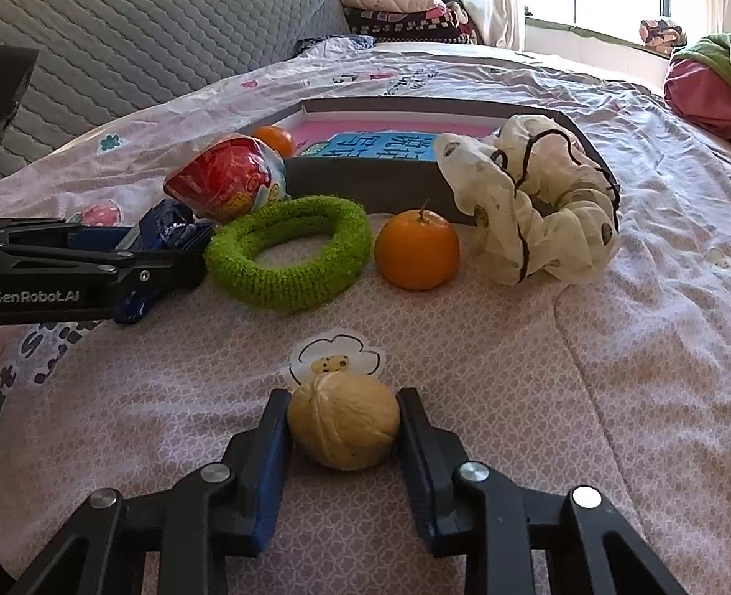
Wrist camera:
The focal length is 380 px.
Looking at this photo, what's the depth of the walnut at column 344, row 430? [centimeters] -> 9.6 cm
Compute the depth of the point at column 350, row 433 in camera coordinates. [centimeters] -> 9.6 cm
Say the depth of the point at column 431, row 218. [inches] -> 6.4 in
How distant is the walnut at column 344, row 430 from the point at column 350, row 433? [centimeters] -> 0.2 cm
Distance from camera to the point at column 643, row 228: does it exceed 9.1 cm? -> Yes
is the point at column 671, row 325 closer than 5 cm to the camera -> No
